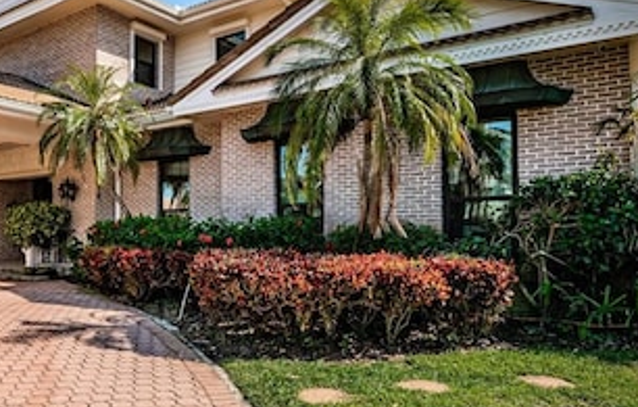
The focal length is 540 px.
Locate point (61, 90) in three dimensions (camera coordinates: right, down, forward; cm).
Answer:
(-669, -297, 1299)

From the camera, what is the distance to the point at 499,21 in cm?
962

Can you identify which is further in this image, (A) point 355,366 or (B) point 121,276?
(B) point 121,276

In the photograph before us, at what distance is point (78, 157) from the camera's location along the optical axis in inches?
427

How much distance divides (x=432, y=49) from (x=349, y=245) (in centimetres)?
356

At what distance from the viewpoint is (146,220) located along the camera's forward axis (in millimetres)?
10967

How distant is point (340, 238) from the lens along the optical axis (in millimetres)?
9456

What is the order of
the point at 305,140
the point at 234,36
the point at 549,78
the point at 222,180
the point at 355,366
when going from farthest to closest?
the point at 234,36, the point at 222,180, the point at 549,78, the point at 305,140, the point at 355,366

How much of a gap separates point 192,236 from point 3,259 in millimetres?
8933

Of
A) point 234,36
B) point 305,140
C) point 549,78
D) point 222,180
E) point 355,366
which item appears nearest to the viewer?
point 355,366

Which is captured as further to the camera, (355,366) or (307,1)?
(307,1)

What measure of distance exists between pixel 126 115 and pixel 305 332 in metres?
7.40

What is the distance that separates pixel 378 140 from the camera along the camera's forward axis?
7.72 metres

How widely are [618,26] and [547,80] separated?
120cm

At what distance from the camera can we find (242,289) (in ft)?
21.8

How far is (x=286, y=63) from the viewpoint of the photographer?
1071 centimetres

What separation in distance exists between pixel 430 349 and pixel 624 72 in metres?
5.18

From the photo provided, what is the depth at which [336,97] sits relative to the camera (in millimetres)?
7707

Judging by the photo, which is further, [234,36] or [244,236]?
[234,36]

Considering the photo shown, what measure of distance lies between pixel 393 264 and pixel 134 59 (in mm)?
11097

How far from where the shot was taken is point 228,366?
19.2ft

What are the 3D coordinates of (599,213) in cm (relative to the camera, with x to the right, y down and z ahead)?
(347, 13, 814)

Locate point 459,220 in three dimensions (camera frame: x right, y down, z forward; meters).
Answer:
(2.22, 0.27, 10.01)
